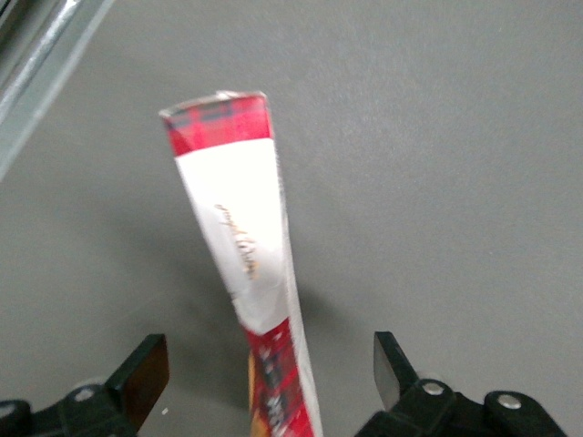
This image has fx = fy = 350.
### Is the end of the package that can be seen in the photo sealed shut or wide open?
The end in view looks shut.

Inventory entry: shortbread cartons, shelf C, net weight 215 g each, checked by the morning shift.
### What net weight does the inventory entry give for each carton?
The entry gives a net weight of 215 g for each carton.

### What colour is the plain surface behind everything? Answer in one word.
Grey

### When you look at this photo, can you tell me which of the two, point (22,198) or the box at (239,254), is positioned farther away from the camera that took it?
Of point (22,198) and the box at (239,254), the camera is farther from point (22,198).

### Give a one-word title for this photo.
Package

